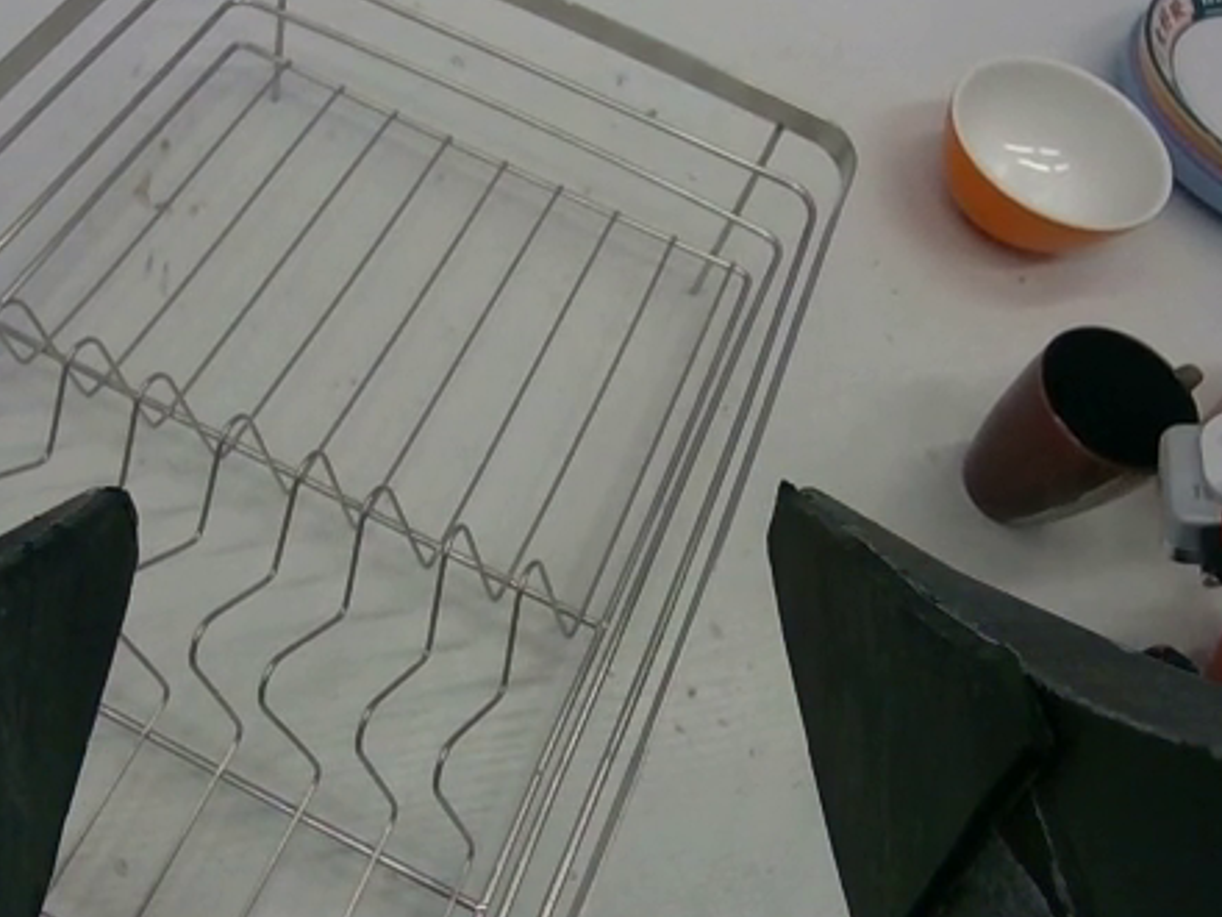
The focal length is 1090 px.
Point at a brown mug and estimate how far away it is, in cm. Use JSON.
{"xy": [1106, 387], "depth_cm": 46.0}
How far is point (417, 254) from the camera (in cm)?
51.5
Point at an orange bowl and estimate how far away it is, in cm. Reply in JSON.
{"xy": [1056, 165], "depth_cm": 58.7}
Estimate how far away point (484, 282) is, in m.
0.51
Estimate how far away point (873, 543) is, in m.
0.12
